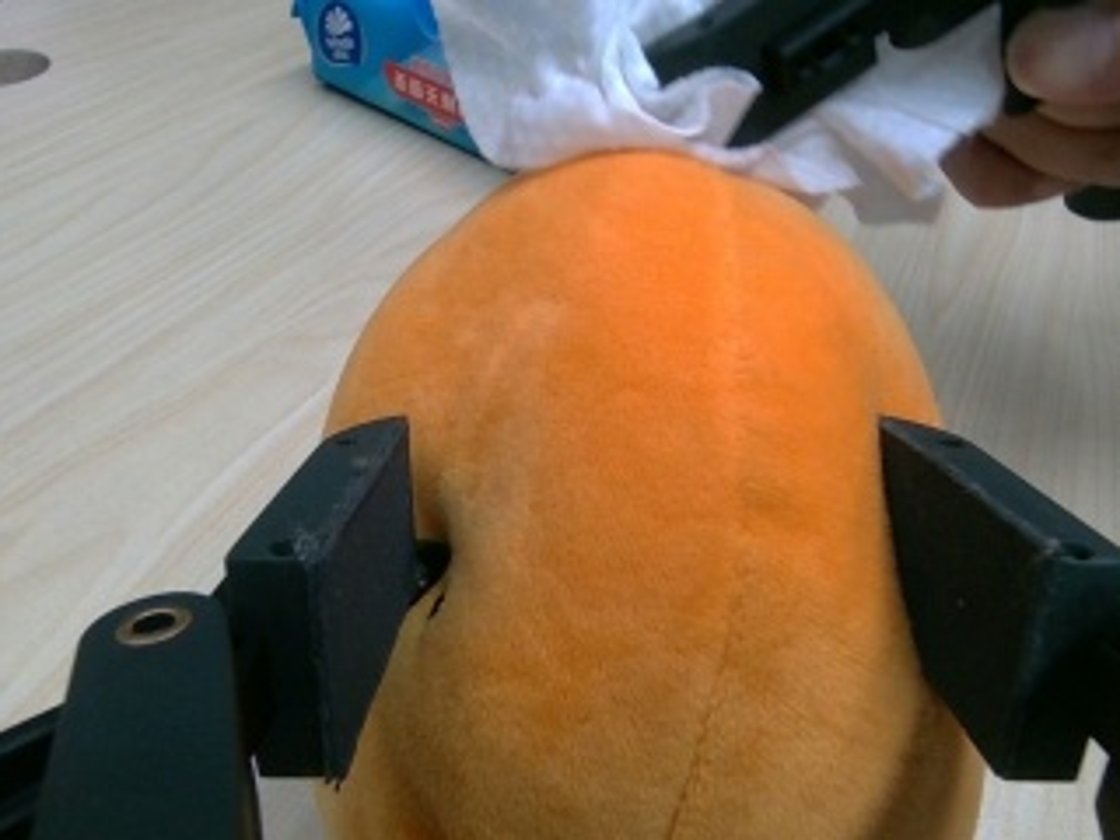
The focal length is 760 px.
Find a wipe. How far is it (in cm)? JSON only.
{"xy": [561, 96], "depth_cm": 11.1}
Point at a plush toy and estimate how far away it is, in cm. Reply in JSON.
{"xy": [635, 348], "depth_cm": 8.3}
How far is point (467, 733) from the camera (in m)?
0.077
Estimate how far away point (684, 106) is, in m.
0.119
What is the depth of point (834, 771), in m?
0.074
